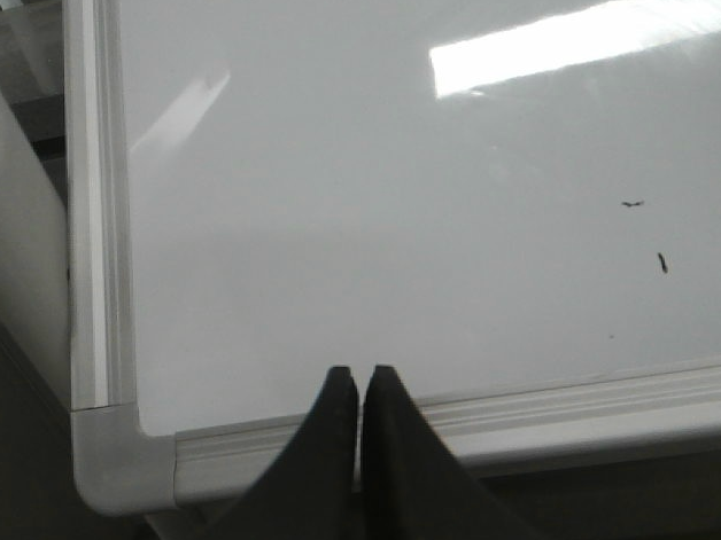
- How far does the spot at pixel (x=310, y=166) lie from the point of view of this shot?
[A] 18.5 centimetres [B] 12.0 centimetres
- A
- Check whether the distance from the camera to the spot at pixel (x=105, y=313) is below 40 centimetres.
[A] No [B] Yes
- B
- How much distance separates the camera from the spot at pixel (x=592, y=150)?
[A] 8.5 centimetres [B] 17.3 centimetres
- B
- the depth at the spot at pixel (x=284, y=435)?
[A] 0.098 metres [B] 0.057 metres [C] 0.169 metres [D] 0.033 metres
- C
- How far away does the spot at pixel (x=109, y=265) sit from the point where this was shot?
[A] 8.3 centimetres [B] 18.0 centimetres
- B
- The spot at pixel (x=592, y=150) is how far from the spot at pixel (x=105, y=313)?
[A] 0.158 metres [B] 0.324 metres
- A
